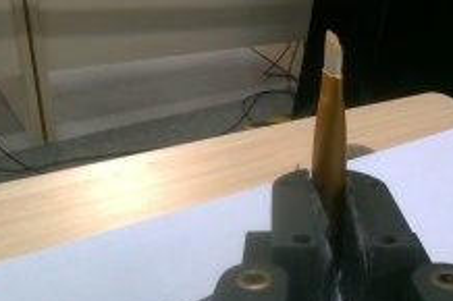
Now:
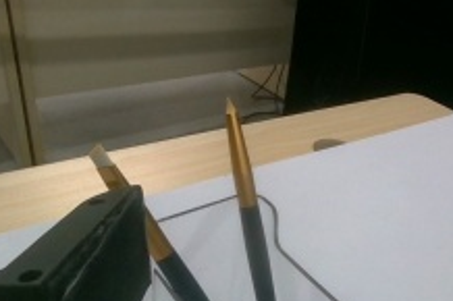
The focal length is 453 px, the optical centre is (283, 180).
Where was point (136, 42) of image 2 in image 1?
[150, 16]
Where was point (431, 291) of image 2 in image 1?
out of view
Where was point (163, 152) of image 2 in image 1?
[189, 156]
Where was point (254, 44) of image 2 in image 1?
[269, 21]
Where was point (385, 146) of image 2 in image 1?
[415, 156]
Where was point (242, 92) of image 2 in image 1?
[253, 68]
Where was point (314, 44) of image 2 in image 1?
[333, 25]
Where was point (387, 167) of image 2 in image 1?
[418, 180]
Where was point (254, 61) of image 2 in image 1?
[269, 38]
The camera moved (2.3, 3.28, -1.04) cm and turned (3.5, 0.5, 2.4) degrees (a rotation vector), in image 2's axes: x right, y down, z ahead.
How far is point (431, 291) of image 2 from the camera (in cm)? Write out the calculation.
Match in image 1: out of view, so can't triangulate
Depth by eye ≈ 29.3 cm
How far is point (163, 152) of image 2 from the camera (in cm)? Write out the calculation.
Match in image 1: (189, 156)
Lens distortion: small
Without the rotation = (189, 156) rotated by (-3.5, -0.5, -2.4) degrees = (185, 188)
Disparity in y = 188 − 152 = 36 px
Pixels from centre = 188 − 180 = 8 px
Depth = (focal length × move down − pixels from centre × move ahead) / disparity = (453 × 3.28 − 8 × (-1.04)) / 36 = (1485.84 − (-8.32)) / 36 = 1494.16 / 36 = 41.5 cm
